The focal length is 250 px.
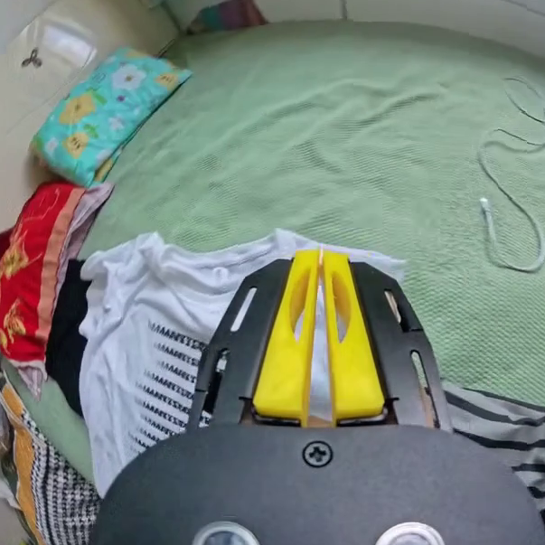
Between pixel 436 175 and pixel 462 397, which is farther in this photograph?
pixel 436 175

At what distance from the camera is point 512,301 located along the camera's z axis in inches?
9.07

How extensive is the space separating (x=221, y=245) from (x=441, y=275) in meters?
0.33

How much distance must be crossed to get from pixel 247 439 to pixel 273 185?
0.40 m

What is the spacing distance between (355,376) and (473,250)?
0.34 m

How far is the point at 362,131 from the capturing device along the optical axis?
0.41 m

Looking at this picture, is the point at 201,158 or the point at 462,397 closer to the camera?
the point at 462,397

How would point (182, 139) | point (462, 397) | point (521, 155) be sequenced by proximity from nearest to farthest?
point (462, 397) < point (521, 155) < point (182, 139)

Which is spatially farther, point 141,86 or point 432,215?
point 141,86

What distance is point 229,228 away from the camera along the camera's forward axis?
40.8 centimetres

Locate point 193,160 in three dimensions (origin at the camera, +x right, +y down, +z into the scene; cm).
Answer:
(-17.7, -23.5, 50.8)

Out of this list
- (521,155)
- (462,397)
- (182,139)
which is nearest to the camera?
(462,397)

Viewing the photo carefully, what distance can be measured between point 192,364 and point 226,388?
31.6 centimetres

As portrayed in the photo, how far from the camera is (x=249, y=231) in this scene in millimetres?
392

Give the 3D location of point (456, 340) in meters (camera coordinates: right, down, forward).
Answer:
(0.220, 0.087, 0.246)

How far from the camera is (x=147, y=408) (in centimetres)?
35.1

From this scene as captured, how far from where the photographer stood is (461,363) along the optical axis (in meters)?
0.24

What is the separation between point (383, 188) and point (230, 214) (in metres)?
0.26

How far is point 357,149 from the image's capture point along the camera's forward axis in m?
0.40

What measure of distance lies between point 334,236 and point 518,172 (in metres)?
0.37

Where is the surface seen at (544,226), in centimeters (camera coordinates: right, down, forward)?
(42.9, -7.1, 24.1)

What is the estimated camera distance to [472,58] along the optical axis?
1.303ft

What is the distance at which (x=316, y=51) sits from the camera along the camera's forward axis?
0.56m
